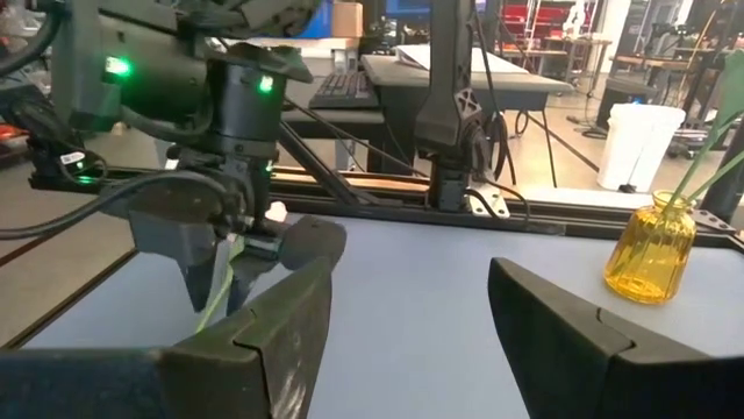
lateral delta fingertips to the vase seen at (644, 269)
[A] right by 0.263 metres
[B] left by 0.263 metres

A

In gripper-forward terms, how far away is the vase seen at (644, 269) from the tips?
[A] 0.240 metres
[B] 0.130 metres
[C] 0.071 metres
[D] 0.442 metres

A

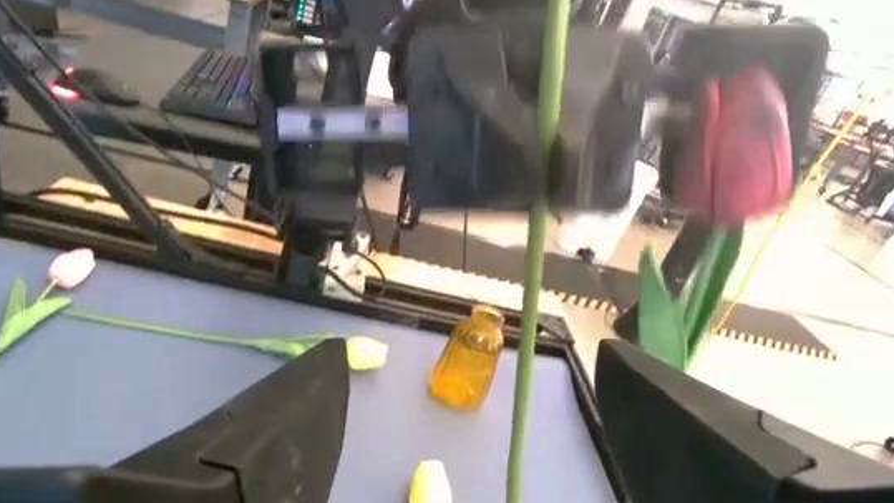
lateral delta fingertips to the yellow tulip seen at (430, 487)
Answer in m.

left by 0.007 metres

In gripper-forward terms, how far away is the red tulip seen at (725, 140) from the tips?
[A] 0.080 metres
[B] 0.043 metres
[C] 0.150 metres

A

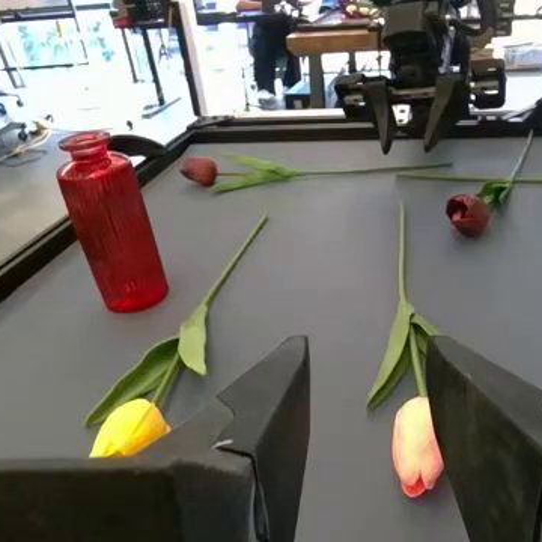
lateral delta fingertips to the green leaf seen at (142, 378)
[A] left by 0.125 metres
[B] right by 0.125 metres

A

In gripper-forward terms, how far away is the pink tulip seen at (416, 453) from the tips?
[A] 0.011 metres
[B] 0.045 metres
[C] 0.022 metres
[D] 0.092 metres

D

